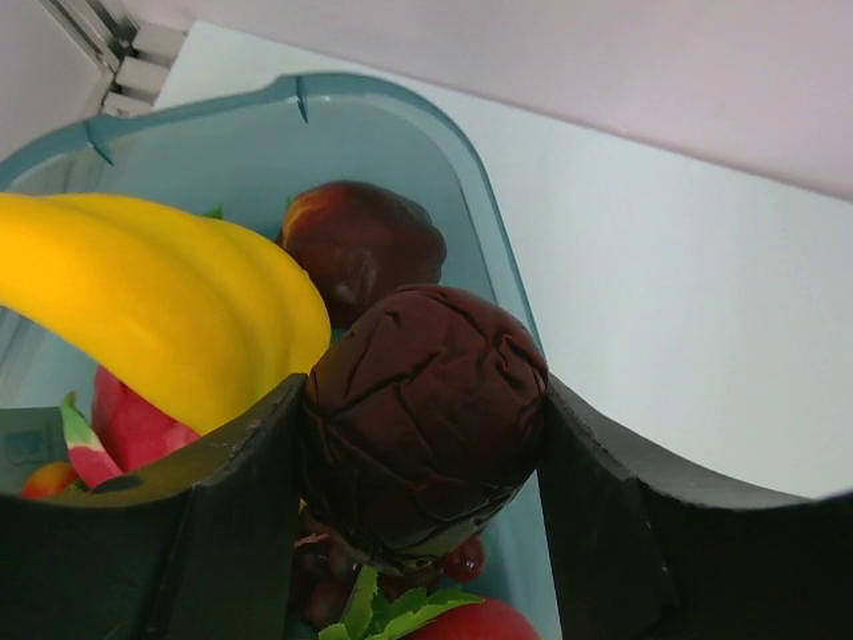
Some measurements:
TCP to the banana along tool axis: 1.5 cm.
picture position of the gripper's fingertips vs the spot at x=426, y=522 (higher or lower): Higher.
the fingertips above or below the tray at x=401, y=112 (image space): Below.
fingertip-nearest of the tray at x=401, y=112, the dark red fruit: The dark red fruit.
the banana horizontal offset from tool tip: 7.8 cm left.
